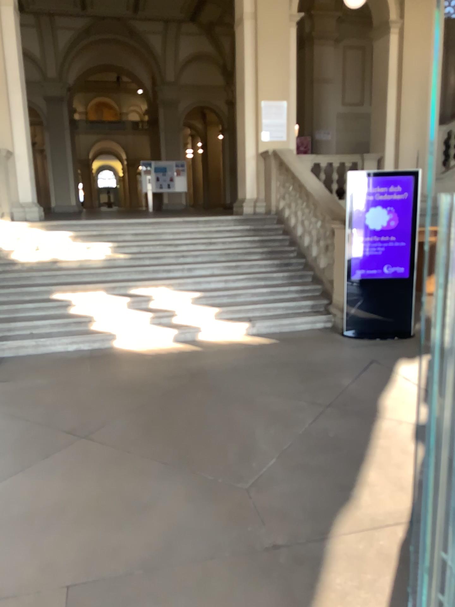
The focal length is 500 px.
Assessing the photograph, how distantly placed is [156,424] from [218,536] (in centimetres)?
127

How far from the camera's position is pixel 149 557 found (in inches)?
85.7

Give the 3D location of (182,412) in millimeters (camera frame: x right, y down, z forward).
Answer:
(-324, 851, 3648)

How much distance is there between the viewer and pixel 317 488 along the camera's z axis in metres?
2.66

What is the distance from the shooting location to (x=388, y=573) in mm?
2053

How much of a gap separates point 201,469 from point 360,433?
1106 mm

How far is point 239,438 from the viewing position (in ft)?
10.6

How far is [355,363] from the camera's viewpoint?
4.63 m

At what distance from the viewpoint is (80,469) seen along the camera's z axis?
289cm

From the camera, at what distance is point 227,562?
213cm

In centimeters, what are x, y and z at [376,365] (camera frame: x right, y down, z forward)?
(138, 63, 455)

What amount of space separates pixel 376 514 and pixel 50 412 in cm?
242

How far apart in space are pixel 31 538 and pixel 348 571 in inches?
56.6

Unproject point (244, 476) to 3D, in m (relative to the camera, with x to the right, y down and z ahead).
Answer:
(0.10, 1.01, 2.78)

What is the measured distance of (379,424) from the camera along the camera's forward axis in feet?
11.1

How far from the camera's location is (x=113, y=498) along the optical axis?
103 inches
